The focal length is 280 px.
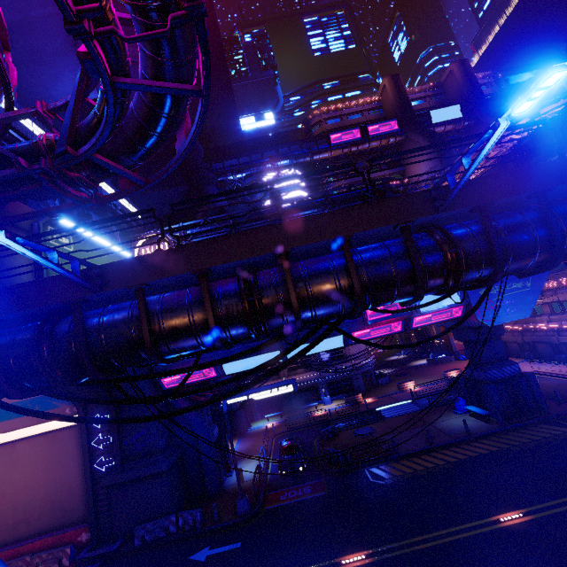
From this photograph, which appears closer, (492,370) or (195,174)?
(492,370)

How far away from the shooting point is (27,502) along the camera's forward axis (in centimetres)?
1953

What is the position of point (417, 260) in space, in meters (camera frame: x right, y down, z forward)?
(3.17, -0.53, 6.70)

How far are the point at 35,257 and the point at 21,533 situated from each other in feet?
85.4

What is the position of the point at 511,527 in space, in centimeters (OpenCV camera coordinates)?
(1008, 1079, 1253)

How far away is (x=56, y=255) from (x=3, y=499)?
83.8ft

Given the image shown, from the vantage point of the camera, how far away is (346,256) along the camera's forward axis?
6719 mm

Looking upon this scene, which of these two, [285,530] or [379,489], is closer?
[285,530]

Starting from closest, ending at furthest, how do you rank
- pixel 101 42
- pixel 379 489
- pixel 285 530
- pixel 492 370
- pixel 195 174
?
pixel 101 42 → pixel 285 530 → pixel 379 489 → pixel 492 370 → pixel 195 174

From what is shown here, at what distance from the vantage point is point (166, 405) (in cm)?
2258

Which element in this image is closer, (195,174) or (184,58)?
(184,58)

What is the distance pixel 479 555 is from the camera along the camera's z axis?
1159 centimetres

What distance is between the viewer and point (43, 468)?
65.9ft

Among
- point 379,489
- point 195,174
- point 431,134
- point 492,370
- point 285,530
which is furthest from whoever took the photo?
point 431,134

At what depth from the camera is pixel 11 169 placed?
8.16 meters

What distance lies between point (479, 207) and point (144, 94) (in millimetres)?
9094

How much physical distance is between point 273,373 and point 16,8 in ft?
106

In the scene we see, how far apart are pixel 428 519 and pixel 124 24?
22489 millimetres

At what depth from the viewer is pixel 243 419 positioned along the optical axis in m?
35.4

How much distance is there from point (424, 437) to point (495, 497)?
8.15 metres

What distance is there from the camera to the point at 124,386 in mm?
20172

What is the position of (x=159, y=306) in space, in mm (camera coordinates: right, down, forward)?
(-2977, 565, 6828)

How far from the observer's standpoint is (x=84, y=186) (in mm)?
9820
